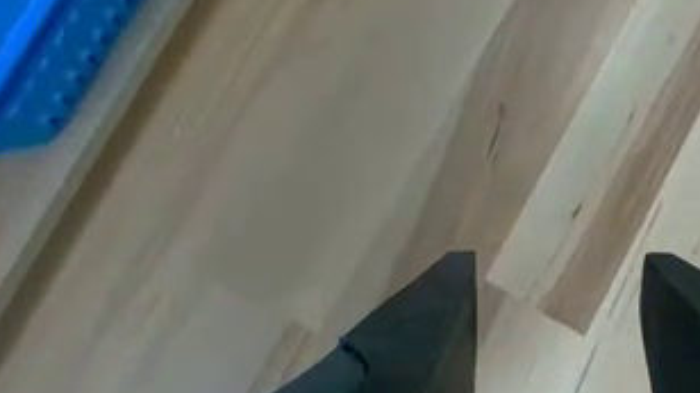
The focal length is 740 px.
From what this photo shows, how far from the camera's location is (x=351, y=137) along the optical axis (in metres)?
0.293

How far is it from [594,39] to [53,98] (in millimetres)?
193

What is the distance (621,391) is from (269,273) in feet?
0.469

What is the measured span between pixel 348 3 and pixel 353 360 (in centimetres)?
24.2

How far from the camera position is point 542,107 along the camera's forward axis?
286 mm

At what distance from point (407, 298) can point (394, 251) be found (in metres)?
0.200

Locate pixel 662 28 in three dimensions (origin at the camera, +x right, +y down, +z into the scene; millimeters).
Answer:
(128, -69, 283)

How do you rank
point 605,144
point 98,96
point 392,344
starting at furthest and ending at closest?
point 605,144 > point 98,96 > point 392,344

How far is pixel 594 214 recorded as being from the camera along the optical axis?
281 mm

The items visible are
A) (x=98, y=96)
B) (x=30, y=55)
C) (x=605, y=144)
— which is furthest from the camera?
(x=605, y=144)

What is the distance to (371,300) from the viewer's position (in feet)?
0.944

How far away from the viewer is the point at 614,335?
0.277m

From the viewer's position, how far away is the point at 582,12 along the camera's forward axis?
28.7 centimetres

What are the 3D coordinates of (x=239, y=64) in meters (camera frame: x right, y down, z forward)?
(-0.041, -0.052, 0.299)

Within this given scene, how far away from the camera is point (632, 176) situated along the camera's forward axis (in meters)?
0.280

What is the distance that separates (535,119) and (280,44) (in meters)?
0.104

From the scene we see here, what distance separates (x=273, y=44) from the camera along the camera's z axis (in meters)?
0.298

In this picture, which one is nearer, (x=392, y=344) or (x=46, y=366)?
(x=392, y=344)

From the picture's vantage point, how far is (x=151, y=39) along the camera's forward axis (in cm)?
25.5

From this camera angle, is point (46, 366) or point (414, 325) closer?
point (414, 325)

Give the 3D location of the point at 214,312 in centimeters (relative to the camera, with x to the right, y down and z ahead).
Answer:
(-4.8, 4.3, 29.3)

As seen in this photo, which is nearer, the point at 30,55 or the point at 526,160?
the point at 30,55

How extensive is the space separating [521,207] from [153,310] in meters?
0.143
